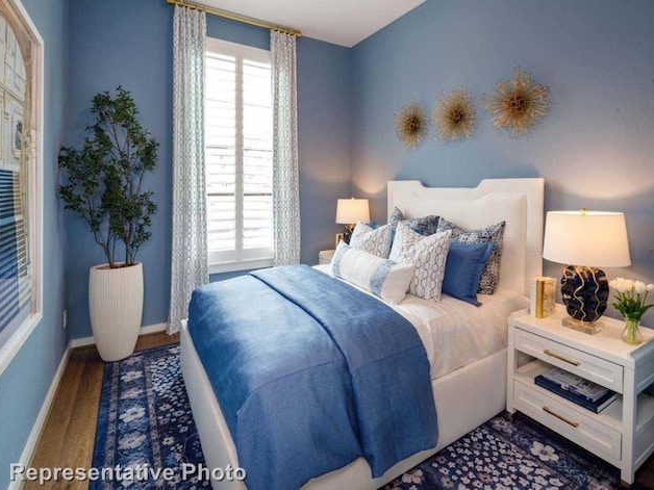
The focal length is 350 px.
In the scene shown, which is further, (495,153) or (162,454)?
(495,153)

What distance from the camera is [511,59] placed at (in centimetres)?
252

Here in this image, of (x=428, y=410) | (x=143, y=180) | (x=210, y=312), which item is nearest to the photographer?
(x=428, y=410)

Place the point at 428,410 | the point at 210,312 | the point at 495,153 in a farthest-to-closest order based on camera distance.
the point at 495,153
the point at 210,312
the point at 428,410

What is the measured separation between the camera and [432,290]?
2191mm

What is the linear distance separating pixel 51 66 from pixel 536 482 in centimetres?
378

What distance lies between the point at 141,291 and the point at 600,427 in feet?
10.4

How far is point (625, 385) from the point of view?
159 centimetres

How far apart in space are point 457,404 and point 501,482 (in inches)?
14.6

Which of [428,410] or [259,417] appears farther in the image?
[428,410]

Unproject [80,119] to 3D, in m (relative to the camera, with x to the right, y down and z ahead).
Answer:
(-2.10, -1.07, 2.97)

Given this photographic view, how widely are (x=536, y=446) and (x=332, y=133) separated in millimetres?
3580

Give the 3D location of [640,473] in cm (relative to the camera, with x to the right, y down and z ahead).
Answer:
(152, 111, 168)

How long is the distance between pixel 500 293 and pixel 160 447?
7.47ft

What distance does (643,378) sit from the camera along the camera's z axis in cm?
165

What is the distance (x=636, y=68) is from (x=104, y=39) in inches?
153

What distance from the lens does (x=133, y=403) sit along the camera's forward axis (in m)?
2.28

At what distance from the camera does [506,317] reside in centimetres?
221

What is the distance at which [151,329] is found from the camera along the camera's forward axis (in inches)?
134

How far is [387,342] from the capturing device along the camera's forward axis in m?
1.66

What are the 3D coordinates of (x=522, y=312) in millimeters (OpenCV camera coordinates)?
(1211, 420, 2160)

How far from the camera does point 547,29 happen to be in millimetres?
2287

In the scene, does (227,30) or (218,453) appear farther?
(227,30)
